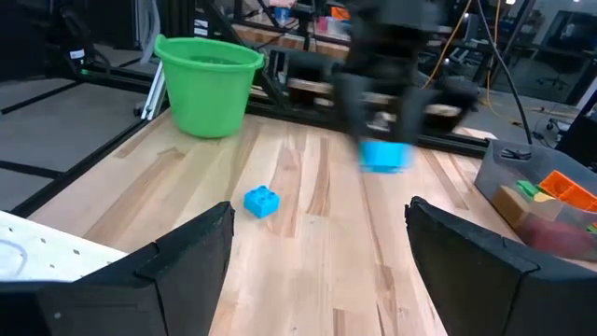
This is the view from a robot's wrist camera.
> How wide is the blue brick at [262, 200] from the gripper's point of view? (Unit: mm) No need to be exact.
36
> what is distance of the blue brick at [262, 200] to the camera
(Unit: mm) No need to be exact.
365
